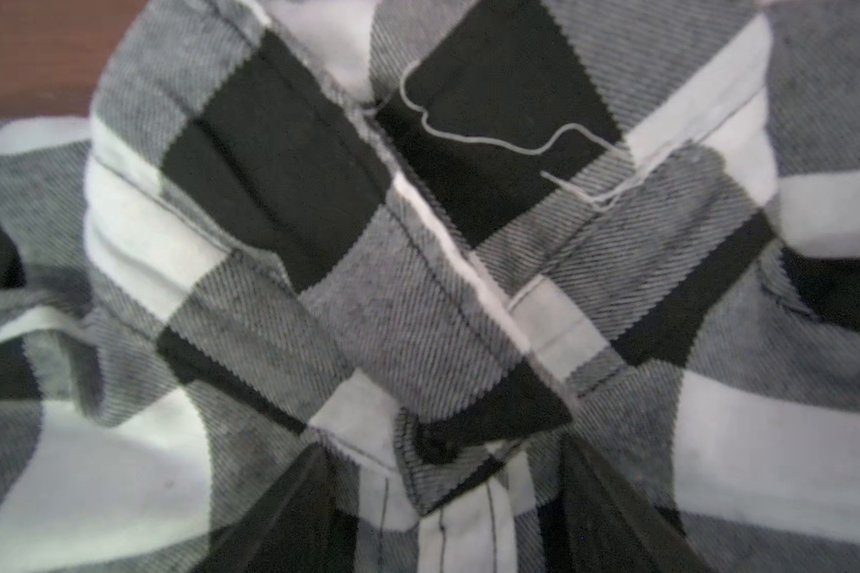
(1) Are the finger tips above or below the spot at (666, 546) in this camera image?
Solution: In the camera image, the finger tips are above the spot at (666, 546).
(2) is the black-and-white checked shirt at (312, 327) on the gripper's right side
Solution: no
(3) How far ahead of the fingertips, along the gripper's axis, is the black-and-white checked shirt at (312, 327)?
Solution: Around 14 millimetres forward.
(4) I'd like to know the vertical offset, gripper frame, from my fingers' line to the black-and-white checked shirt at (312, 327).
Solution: Roughly 31 millimetres up.
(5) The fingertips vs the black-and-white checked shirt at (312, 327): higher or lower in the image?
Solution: In the image, the fingertips appear lower than the black-and-white checked shirt at (312, 327).
